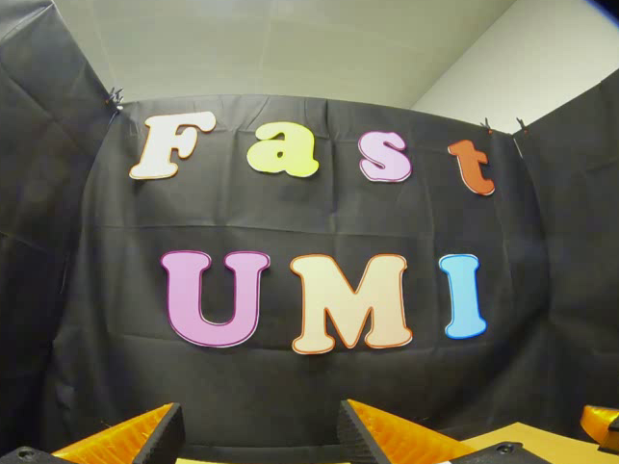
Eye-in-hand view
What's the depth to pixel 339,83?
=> Estimated at 233.5 cm.
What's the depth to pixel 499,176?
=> Estimated at 105.0 cm.
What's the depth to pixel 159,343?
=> Estimated at 67.9 cm.
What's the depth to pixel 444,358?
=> Estimated at 70.7 cm.
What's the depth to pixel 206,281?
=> Estimated at 75.5 cm.
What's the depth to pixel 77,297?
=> Estimated at 66.7 cm.
